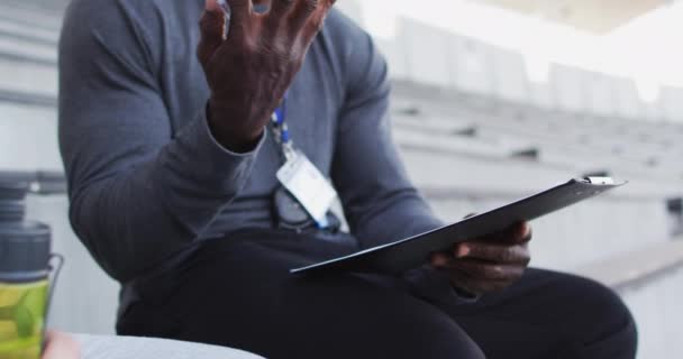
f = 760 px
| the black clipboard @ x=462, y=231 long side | 30.4 centimeters |
